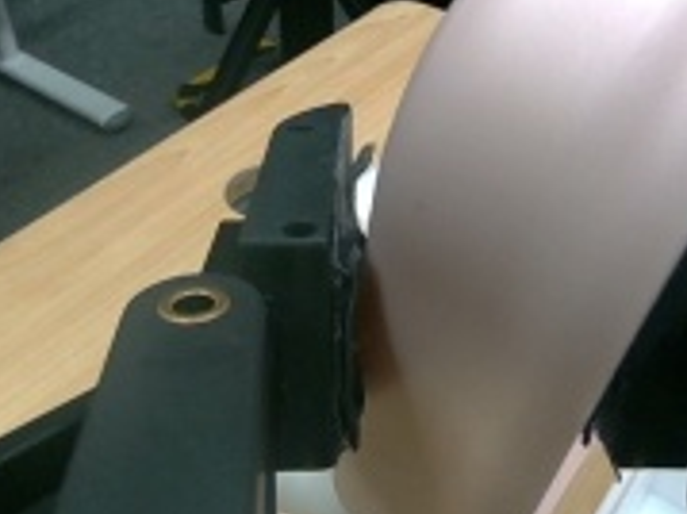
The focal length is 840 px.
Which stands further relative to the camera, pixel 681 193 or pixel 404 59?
pixel 404 59

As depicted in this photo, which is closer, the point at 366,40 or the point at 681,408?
the point at 681,408

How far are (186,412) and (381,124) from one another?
48.1cm

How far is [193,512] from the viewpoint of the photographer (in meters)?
0.06

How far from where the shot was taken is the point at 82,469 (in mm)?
60

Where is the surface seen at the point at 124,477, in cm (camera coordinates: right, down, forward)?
(-1.5, 1.5, 5.9)

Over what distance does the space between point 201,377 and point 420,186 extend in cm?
3.0

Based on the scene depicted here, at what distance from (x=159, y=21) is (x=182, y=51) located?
16.9 centimetres

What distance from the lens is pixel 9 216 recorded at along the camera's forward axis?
1.48 m

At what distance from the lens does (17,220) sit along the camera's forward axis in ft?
4.84

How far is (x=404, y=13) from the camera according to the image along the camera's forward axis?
64.0cm

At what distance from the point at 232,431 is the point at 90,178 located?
156.7cm

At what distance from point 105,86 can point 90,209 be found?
1395 millimetres

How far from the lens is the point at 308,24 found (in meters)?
1.58

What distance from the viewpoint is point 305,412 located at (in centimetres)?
8.7

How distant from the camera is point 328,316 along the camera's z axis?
3.32 inches

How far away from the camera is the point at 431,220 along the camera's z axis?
3.31 inches

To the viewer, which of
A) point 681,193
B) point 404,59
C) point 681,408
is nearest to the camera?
point 681,193

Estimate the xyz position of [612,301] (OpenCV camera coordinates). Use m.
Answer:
(0.023, 0.004, 0.072)

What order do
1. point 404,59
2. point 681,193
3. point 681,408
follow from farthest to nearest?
point 404,59 > point 681,408 > point 681,193

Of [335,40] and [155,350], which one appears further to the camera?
[335,40]

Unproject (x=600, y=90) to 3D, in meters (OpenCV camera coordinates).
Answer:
(0.023, -0.015, 0.072)
